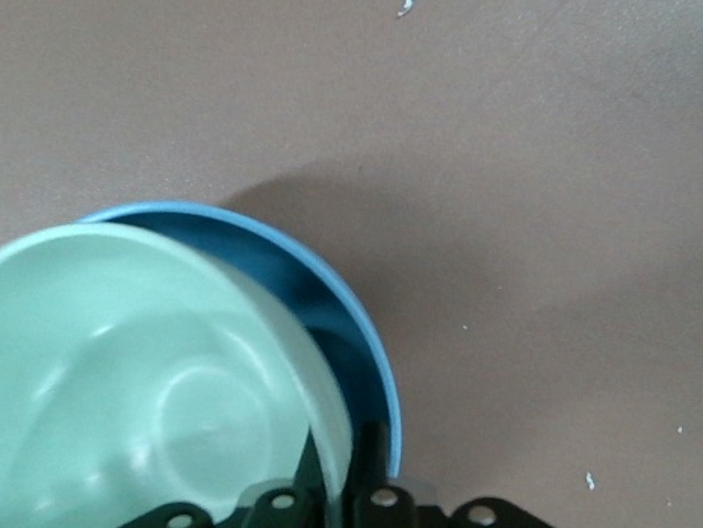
does the green bowl @ (112,389) exceed 400 millimetres in distance from the camera
no
Can you tell how far the blue bowl @ (351,329) is from the camera? Answer in a sentence.
The blue bowl @ (351,329) appears at a camera distance of 198 millimetres.
distance camera pixel (413,487)
Answer in a sentence.
The distance from the camera to pixel (413,487) is 213 millimetres.
Tell me the distance from the viewpoint to pixel (117,215). Answer in a sentence.
The distance between the camera and pixel (117,215) comes out to 190 millimetres.
